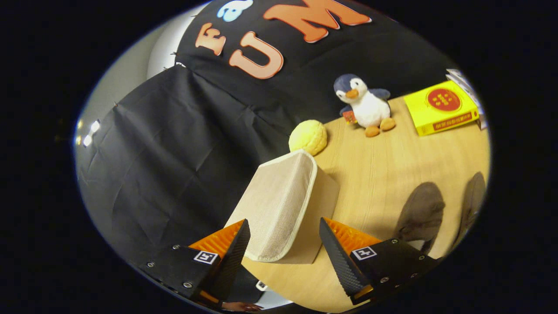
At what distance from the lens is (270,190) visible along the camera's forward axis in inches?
11.27

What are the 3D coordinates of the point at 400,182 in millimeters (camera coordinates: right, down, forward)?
(255, 51, 232)

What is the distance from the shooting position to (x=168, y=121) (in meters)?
0.68

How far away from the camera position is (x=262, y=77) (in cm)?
66.6

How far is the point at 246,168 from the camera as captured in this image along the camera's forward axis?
36.03 inches

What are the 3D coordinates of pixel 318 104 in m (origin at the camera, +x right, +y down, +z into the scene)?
(0.196, -0.373, 0.721)

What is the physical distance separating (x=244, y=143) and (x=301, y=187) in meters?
0.79

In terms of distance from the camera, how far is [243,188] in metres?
0.87

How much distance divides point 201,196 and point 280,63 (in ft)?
3.03

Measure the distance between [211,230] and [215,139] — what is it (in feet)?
2.17

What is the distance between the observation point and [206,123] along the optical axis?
814 millimetres

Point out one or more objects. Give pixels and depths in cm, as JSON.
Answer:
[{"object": "box", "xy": [283, 205], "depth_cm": 22.2}]

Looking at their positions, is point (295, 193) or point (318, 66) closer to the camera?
point (295, 193)

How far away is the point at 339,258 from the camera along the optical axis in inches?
2.88

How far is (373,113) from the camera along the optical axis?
1.100 ft

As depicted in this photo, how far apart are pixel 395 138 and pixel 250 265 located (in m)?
0.66

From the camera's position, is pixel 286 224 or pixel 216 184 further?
pixel 216 184

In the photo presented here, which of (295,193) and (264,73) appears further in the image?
(264,73)
